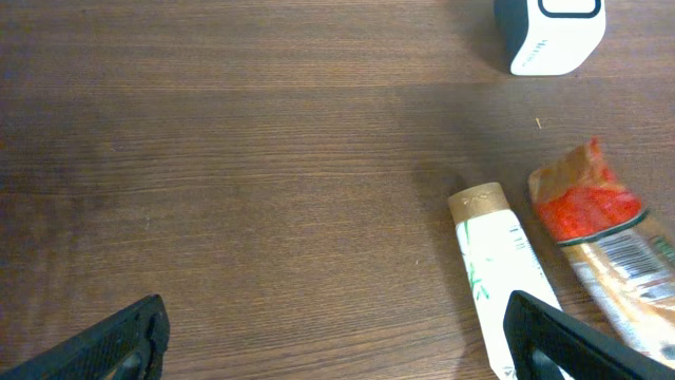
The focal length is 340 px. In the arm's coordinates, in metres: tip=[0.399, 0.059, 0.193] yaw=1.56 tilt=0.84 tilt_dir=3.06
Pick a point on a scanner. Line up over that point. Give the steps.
Scanner: at (548, 31)
Spot straight below the gripper: (315, 323)
Offset right in the picture: about 0.230 m
Offset up in the picture: about 0.284 m
Picture right, in the arm's axes = (cos(yaw), sin(yaw)) = (cos(1.56), sin(1.56)) = (0.011, 1.000)
Picture up, in the arm's axes = (-sin(yaw), cos(yaw)) = (-1.000, 0.011)
Move = offset right * picture right + offset up * picture up = 0.230 * (0.011, 1.000) + 0.284 * (-1.000, 0.011) = (-0.281, 0.233) m
Target = tip + move = (0.399, 0.059) + (-0.281, 0.233) = (0.118, 0.292) m
Distance to move = sqrt((-0.281)^2 + 0.233^2) = 0.365 m
Lined up already (within 0.02 m)? 0.365 >= 0.02, so no
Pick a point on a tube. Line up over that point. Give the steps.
Tube: at (501, 263)
Spot straight below the gripper: (315, 323)
Offset right in the picture: about 0.146 m
Offset up in the picture: about 0.046 m
Picture right, in the arm's axes = (cos(yaw), sin(yaw)) = (cos(1.56), sin(1.56)) = (0.011, 1.000)
Picture up, in the arm's axes = (-sin(yaw), cos(yaw)) = (-1.000, 0.011)
Move = offset right * picture right + offset up * picture up = 0.146 * (0.011, 1.000) + 0.046 * (-1.000, 0.011) = (-0.044, 0.147) m
Target = tip + move = (0.399, 0.059) + (-0.044, 0.147) = (0.355, 0.206) m
Distance to move = sqrt((-0.044)^2 + 0.147^2) = 0.153 m
Lined up already (within 0.02 m)? 0.153 >= 0.02, so no
